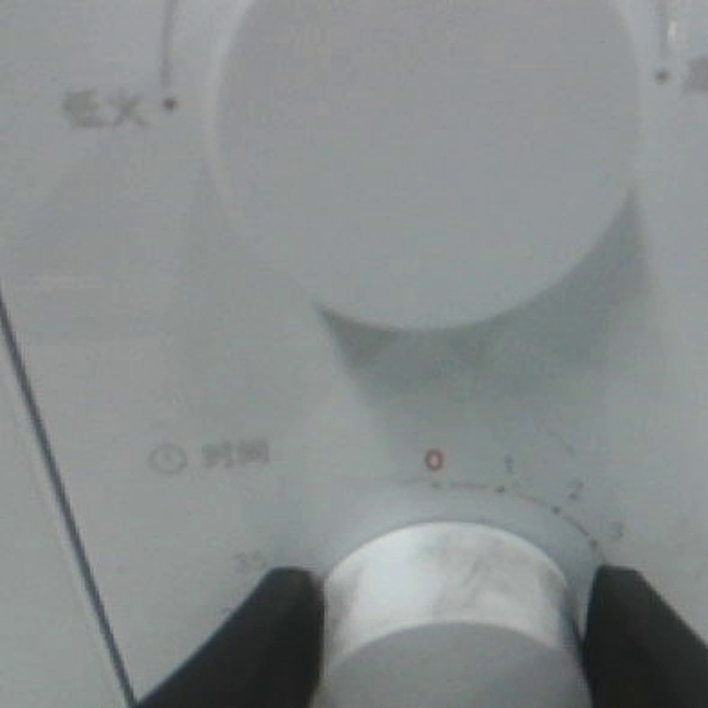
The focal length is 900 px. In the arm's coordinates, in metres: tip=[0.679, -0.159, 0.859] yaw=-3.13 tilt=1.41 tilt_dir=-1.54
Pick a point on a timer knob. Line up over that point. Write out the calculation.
Timer knob: pixel (442, 694)
Spot straight below the gripper: (449, 633)
Offset right in the image ≈ 0.000 m
Offset up in the image ≈ -0.013 m
Image right, in the arm's axes = (cos(yaw), sin(yaw)) = (cos(-3.13), sin(-3.13)) = (-1.000, -0.012)
Image up, in the arm's axes = (-sin(yaw), cos(yaw)) = (0.012, -1.000)
Move = offset right × image right + offset up × image up = 0.000 × (-1.000, -0.012) + (-0.013) × (0.012, -1.000) = (0.000, 0.013) m
New position = tip + move = (0.679, -0.159) + (0.000, 0.013) = (0.679, -0.146) m
Length of the move = √(0.000² + 0.013²) = 0.013 m
Lined up before moving (within 0.02 m)? 0.013 < 0.02, so yes
